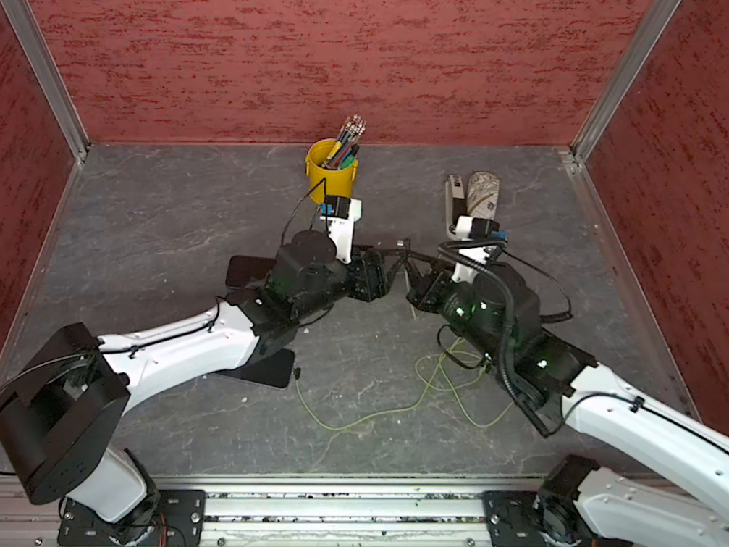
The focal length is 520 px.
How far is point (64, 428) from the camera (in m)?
0.437
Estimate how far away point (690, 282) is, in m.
0.927
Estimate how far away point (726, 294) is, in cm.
84.1
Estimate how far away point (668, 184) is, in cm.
99.4
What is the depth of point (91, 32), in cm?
104.6
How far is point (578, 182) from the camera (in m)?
1.216
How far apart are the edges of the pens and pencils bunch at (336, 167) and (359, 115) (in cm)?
11.5
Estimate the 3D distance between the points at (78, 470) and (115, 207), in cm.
73.5
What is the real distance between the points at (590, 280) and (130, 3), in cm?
103.2
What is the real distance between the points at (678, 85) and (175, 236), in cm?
100.2
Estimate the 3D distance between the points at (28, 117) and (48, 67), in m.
0.111
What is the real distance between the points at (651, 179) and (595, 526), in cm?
68.4
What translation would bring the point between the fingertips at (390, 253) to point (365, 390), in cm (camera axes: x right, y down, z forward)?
-3.0, 23.7, 7.9
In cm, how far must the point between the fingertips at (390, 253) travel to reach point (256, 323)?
27.4
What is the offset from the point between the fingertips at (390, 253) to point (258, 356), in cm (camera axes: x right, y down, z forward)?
-18.4, 10.2, -17.6
